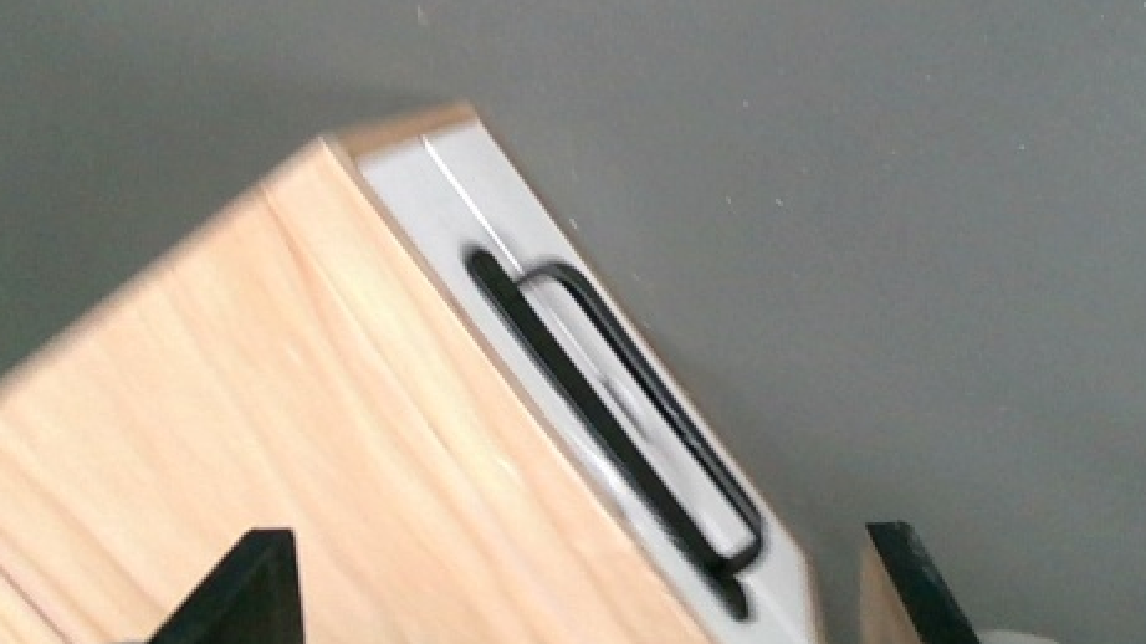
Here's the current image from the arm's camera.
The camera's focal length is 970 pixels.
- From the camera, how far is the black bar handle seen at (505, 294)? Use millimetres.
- ~405 millimetres
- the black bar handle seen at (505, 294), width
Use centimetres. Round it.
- ~4 centimetres
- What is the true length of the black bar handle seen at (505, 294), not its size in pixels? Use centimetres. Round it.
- ~16 centimetres
